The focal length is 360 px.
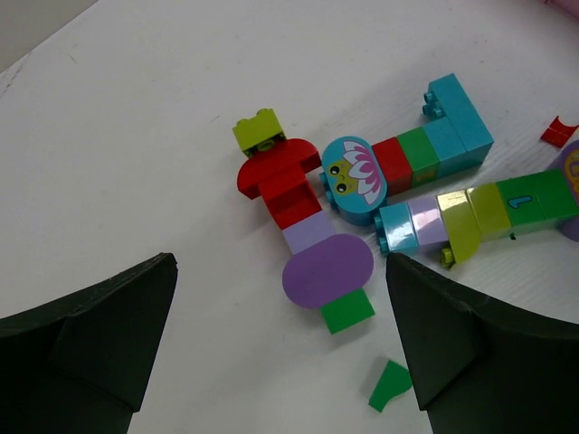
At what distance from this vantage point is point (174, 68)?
37.8 cm

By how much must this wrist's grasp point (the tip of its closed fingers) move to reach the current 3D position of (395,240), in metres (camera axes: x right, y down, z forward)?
(0.074, -0.004, 0.085)

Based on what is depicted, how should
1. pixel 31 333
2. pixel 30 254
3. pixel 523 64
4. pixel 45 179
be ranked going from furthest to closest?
pixel 45 179 → pixel 30 254 → pixel 523 64 → pixel 31 333

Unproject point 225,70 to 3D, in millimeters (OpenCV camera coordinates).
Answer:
(-68, -155, 359)

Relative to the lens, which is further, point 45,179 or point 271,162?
point 45,179

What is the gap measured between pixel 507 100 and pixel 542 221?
11.3 centimetres

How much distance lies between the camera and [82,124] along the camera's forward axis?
38.8 centimetres

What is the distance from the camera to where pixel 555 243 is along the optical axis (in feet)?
0.782

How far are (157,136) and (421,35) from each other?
0.266m

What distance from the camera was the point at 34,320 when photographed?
8.0cm

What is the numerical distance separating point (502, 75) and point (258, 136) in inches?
8.16

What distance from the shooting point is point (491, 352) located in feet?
0.234

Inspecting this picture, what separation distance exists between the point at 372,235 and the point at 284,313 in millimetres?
90

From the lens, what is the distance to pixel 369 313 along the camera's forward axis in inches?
8.94

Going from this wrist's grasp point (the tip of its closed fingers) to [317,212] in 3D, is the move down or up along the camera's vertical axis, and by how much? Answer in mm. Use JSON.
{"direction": "up", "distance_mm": 23}

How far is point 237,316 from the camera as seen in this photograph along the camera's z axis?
0.278 m

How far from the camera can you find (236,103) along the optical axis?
0.342 meters

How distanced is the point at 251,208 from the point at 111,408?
0.215 m

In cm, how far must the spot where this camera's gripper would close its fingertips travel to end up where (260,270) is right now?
13.9

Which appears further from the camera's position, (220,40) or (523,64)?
(220,40)

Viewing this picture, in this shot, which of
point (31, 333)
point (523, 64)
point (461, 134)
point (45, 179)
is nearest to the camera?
point (31, 333)

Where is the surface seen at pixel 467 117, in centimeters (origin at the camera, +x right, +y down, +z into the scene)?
(12.4, -7.4, 24.8)

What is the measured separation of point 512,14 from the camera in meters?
0.298

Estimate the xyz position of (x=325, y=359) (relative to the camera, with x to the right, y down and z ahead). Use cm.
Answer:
(2.4, 9.8, 25.3)

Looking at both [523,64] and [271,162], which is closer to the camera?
[271,162]

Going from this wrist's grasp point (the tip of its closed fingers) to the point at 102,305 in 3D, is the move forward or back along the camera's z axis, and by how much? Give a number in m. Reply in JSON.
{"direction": "back", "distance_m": 0.055}
